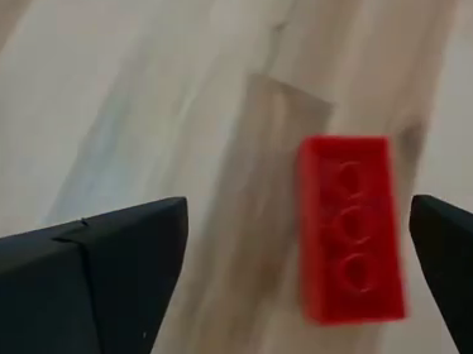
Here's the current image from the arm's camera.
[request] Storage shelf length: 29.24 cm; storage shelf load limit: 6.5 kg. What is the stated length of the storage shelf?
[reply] The stated length of the storage shelf is 29.24 cm.
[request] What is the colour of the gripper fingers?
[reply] Black
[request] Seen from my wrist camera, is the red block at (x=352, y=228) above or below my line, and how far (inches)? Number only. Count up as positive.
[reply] -1.0
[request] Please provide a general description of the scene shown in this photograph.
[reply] A red toy brick with round studs rests on a wooden surface with a visible grain. Two dark gripper fingers extend into the view from the left and right edges. The image is somewhat blurry.
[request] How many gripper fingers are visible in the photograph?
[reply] Two
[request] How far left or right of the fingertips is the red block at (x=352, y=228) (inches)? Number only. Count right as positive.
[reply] +0.9
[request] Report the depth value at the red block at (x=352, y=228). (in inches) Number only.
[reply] 5.9
